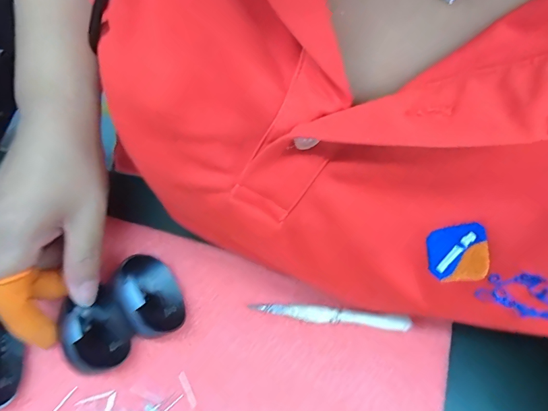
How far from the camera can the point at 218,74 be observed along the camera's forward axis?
0.574ft

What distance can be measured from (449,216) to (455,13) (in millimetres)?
80

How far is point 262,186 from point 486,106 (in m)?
0.098

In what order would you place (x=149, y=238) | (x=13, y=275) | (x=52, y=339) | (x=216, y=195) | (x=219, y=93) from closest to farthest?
(x=219, y=93) → (x=216, y=195) → (x=13, y=275) → (x=52, y=339) → (x=149, y=238)

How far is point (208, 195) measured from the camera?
0.670 ft

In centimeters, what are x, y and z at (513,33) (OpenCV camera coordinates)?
(8.2, -5.9, 14.2)

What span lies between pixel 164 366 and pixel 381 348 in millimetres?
143

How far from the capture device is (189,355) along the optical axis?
26.7 cm

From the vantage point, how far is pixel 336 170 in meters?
0.186

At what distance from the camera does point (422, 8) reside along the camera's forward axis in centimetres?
15.3

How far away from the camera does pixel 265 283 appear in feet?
0.962

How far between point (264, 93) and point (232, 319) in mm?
165

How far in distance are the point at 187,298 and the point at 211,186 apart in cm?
11.5

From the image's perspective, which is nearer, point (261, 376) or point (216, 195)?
point (216, 195)

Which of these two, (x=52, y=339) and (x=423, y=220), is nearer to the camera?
(x=423, y=220)

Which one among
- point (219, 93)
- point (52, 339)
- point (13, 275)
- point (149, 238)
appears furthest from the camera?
point (149, 238)

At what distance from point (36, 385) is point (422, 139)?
0.266 meters

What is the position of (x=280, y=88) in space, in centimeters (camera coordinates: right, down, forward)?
(0.3, -5.0, 17.4)

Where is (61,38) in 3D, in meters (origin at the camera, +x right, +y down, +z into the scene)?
(-0.135, -0.106, 0.258)

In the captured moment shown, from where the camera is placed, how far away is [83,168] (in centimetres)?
24.7

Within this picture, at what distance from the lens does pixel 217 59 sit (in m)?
0.172

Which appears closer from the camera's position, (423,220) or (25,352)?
(423,220)

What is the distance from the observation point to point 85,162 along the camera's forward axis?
0.813ft
